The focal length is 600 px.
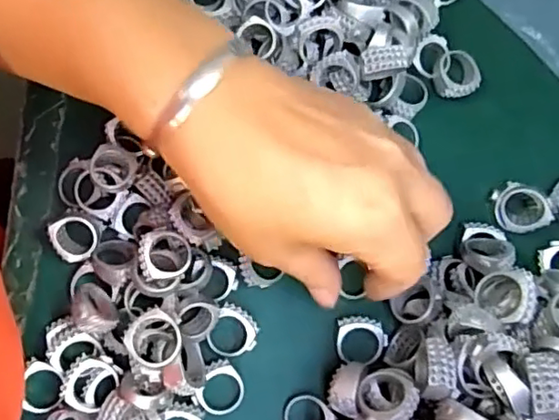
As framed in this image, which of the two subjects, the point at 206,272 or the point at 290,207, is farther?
the point at 206,272

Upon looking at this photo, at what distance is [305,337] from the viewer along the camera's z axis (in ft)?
0.984

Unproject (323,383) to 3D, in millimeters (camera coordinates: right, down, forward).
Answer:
(20, 83, 295)

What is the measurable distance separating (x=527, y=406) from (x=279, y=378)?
108mm

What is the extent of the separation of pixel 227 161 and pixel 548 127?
0.208m

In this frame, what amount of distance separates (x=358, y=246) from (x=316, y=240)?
0.015 metres

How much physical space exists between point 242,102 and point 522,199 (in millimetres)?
187

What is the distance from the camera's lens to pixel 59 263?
0.291 metres

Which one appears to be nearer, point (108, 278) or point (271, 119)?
point (271, 119)

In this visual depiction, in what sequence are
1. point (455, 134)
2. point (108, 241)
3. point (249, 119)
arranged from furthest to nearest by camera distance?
1. point (455, 134)
2. point (108, 241)
3. point (249, 119)

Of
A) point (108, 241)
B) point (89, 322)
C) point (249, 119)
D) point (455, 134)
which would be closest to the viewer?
point (249, 119)

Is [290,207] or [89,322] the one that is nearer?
[290,207]

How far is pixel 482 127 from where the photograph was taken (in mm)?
334

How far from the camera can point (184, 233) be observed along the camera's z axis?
10.70 inches

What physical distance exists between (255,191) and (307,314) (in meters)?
0.110

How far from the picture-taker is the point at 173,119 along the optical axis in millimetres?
203

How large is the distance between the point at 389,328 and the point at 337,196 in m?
0.119

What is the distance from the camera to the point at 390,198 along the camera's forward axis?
0.212m

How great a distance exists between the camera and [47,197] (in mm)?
296

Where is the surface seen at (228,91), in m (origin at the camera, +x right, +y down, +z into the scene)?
(-0.017, -0.040, 0.203)

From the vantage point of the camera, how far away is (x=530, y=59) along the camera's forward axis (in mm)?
344

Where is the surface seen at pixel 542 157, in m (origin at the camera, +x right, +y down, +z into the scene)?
(0.137, -0.028, 0.334)

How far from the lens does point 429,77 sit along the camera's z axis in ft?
1.082
